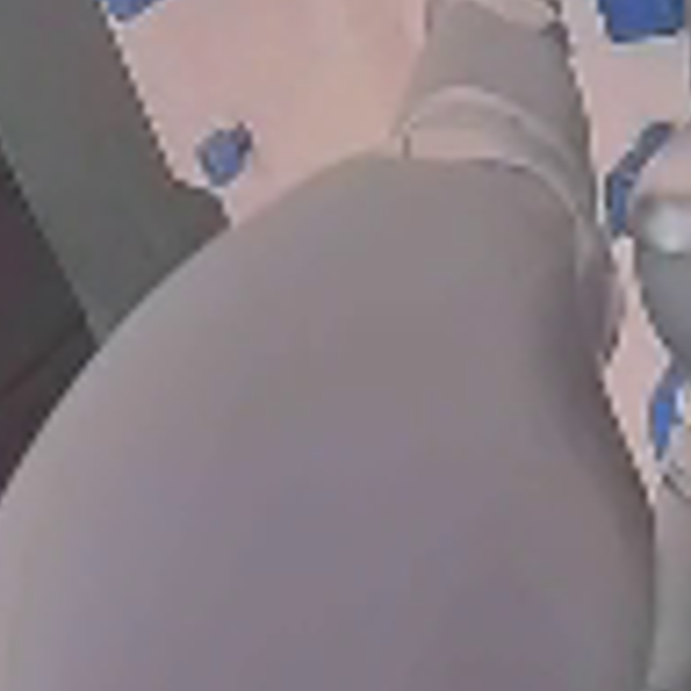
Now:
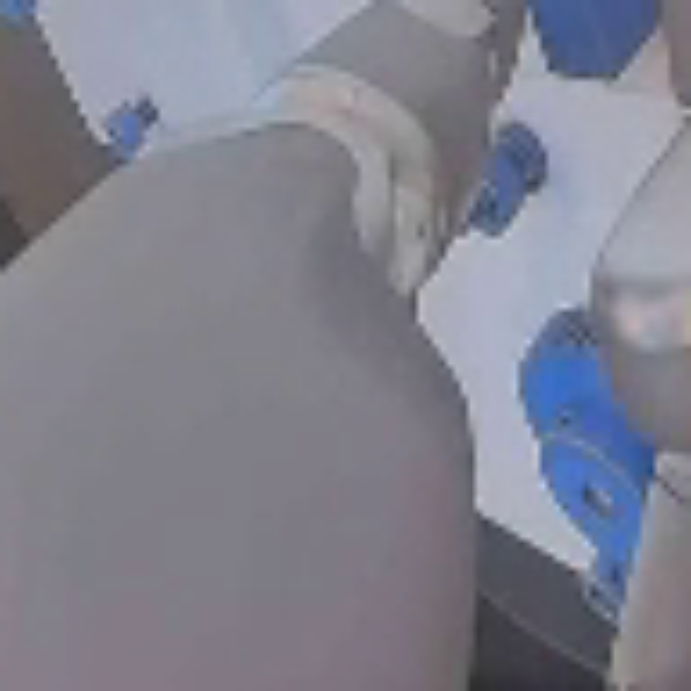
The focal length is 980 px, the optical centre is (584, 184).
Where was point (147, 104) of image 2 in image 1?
[241, 132]
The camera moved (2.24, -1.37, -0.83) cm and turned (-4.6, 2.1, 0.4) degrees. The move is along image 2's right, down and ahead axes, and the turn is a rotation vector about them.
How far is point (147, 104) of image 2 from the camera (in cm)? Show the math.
In image 1: (241, 132)
Lens distortion: too large to triangulate
Estimated depth: about 27.6 cm
